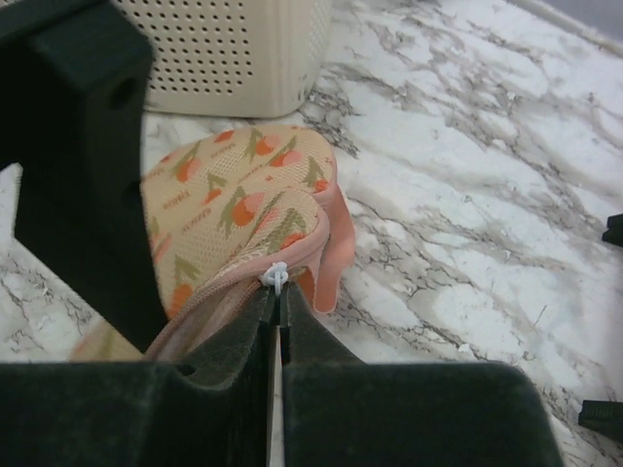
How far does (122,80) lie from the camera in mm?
86

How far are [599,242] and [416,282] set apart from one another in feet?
0.52

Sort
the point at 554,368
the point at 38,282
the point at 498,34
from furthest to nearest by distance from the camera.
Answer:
1. the point at 498,34
2. the point at 38,282
3. the point at 554,368

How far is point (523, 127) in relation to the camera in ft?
1.36

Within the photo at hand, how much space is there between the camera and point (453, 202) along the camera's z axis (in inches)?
14.37

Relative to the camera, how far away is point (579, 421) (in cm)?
26.6

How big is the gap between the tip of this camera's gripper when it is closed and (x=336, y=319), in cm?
16.7

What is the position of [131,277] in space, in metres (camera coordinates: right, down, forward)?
(-0.055, 0.014, 0.127)

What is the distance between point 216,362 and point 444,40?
20.01 inches

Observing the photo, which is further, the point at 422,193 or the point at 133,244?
the point at 422,193

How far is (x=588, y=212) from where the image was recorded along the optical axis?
1.187ft

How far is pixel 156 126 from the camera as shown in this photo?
40.9cm

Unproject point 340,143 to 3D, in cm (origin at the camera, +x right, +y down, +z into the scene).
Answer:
(2.7, -8.5, 40.0)

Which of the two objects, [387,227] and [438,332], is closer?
[438,332]

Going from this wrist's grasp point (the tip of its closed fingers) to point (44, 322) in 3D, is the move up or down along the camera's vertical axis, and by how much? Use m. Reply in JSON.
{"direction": "down", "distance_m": 0.046}

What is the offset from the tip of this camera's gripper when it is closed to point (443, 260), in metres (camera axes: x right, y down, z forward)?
(0.115, 0.002, 0.186)

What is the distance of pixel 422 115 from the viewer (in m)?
0.42

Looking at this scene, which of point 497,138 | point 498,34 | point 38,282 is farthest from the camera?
point 498,34

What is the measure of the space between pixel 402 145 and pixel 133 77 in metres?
0.34

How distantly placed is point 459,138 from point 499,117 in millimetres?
54

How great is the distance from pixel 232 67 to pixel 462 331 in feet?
0.92

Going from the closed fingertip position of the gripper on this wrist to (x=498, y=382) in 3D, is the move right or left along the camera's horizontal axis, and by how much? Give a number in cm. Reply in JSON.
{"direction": "right", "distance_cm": 2.6}

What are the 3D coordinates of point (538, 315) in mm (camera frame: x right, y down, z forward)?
(166, 60, 311)

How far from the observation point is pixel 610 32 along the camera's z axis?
500 mm

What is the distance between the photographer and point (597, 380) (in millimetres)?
287

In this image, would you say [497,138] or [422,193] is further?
[497,138]

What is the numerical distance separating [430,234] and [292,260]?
0.23 metres
